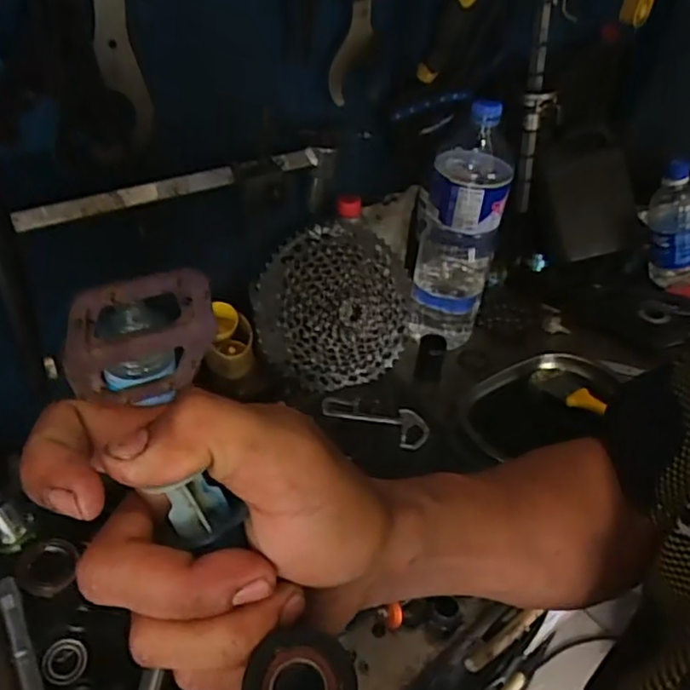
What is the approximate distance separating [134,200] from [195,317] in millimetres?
211

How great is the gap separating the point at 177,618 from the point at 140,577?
1.8 centimetres

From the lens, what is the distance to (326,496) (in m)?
0.20

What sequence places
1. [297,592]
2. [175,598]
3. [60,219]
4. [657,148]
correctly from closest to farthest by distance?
[175,598] < [297,592] < [60,219] < [657,148]

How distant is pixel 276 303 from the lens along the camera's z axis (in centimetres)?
71.6

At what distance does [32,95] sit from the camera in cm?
47.9

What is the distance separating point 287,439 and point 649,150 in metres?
0.98

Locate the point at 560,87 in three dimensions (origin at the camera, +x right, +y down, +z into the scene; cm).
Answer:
(27.7, -33.1, 80.7)

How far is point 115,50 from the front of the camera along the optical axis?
0.52 meters

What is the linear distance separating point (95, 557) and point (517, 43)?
2.475 ft

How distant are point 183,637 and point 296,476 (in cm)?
6.0

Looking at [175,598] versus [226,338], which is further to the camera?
[226,338]

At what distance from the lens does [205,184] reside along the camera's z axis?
0.61 meters

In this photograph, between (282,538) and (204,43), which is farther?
(204,43)

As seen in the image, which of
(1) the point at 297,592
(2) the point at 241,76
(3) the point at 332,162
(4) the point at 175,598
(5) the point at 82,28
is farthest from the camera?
(2) the point at 241,76

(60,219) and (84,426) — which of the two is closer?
(84,426)

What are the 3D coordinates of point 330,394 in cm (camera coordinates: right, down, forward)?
(-1.7, 5.9, 74.7)

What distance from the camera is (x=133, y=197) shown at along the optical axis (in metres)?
0.57

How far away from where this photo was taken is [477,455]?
2.261 feet

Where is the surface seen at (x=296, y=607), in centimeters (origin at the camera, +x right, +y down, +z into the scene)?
(-1.6, 8.7, 20.9)

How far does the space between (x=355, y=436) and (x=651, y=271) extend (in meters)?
0.50

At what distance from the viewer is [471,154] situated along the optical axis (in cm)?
73.3

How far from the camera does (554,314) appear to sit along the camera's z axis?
874 millimetres
